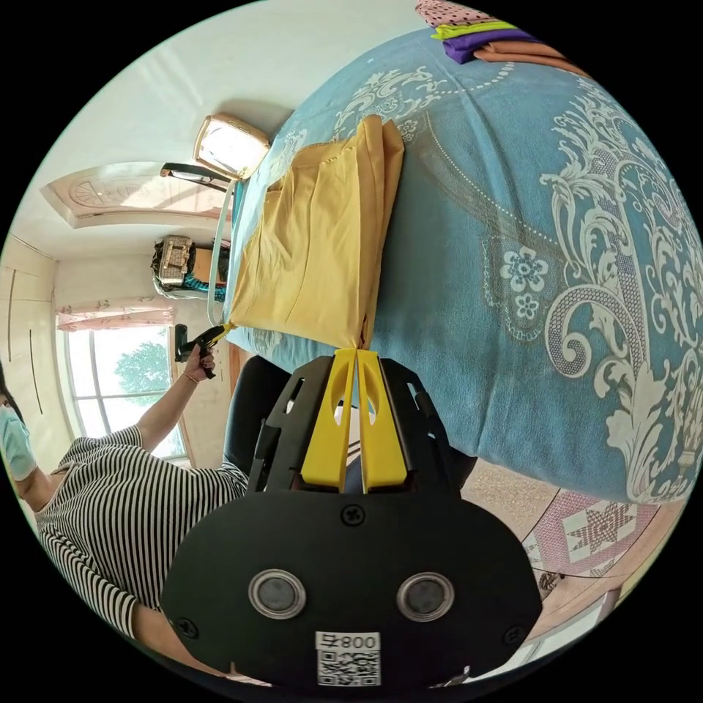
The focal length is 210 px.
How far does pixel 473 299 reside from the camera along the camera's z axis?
0.143 metres

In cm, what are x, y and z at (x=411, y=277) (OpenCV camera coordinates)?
(5.5, -7.6, 18.5)

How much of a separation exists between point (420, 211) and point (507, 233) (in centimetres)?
9.1

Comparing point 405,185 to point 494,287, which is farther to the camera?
point 405,185

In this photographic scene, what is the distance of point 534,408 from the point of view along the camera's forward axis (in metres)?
0.108

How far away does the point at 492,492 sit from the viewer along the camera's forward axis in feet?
1.711

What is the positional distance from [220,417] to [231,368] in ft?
2.811

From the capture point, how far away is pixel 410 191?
174 mm

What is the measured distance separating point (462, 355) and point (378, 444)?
4.65 inches

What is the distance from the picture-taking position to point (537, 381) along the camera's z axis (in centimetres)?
10.8

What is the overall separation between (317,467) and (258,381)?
519mm

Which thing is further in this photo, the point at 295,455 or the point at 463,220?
the point at 463,220

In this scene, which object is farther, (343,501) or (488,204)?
(488,204)

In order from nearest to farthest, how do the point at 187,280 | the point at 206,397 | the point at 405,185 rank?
1. the point at 405,185
2. the point at 187,280
3. the point at 206,397

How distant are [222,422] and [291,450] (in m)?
3.689

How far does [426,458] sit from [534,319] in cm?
12.8

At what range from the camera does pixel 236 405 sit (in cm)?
50.3

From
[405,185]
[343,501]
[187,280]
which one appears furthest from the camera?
[187,280]

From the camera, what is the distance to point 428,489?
54mm

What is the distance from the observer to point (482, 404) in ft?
0.450

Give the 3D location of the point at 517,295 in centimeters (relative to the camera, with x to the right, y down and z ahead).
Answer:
(12.0, -4.5, 11.8)

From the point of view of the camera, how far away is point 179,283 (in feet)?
5.483

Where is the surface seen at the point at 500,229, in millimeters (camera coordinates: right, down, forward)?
(118, -103, 121)
